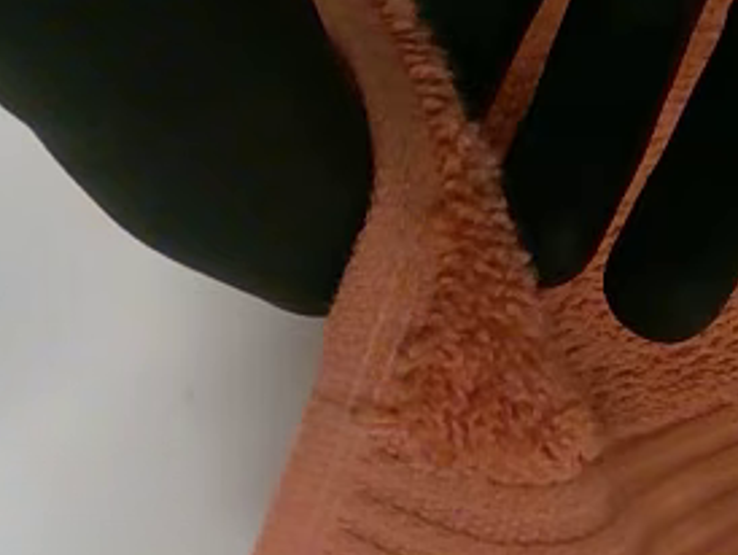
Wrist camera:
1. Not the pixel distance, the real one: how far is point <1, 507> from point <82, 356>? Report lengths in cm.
3.3 cm
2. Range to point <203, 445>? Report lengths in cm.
21.4 cm
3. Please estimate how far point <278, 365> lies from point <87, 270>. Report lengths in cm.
4.2 cm
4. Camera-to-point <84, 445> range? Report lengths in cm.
21.6 cm
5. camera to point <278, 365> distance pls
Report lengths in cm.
21.4 cm
